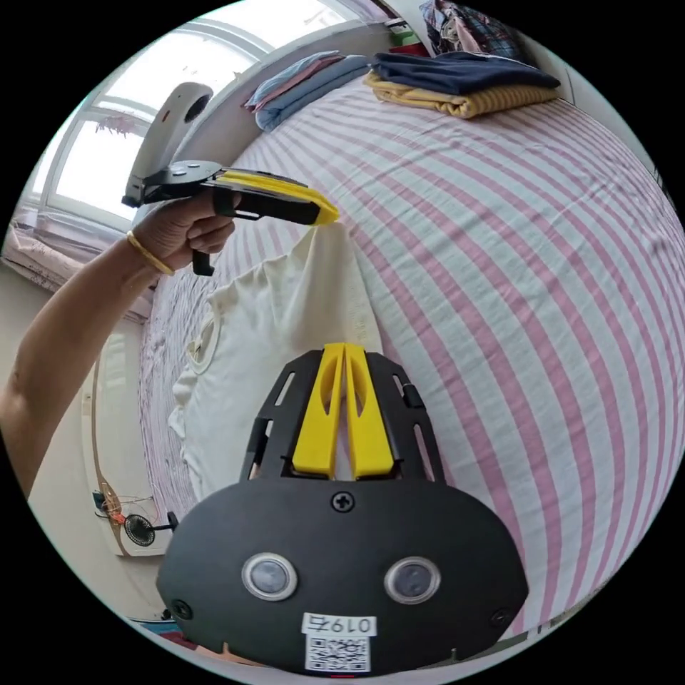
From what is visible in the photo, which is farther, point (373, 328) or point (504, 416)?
point (373, 328)

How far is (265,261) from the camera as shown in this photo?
0.257m

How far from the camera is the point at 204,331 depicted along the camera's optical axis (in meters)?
0.356

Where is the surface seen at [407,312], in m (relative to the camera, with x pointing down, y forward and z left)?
(-0.028, 0.159, -0.052)

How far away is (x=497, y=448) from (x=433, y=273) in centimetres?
14.5

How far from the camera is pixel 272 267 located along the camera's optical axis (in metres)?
0.255

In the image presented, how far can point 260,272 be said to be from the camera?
26.4 centimetres

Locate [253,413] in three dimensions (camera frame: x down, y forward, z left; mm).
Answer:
(90, 243, 122)

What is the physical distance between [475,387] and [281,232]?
0.334 metres

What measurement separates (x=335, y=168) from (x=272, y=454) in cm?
38.2

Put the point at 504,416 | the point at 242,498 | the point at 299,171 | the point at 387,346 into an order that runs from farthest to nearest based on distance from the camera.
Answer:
the point at 299,171 > the point at 387,346 > the point at 504,416 > the point at 242,498

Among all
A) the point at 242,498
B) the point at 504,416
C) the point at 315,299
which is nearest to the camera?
the point at 242,498

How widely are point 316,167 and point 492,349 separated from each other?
407 millimetres

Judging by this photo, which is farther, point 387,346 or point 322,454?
point 387,346

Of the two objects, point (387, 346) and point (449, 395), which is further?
point (387, 346)

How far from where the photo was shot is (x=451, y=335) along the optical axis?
0.450 feet

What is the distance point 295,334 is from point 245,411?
0.141 metres

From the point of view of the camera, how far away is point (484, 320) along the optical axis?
124 mm

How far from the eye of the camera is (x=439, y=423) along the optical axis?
5.23 inches

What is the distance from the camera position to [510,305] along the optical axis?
11.4 cm

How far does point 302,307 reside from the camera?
20.9 cm

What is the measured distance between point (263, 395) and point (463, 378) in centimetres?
22.0

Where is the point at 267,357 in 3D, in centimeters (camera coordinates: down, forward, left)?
(1.3, 24.1, 9.7)
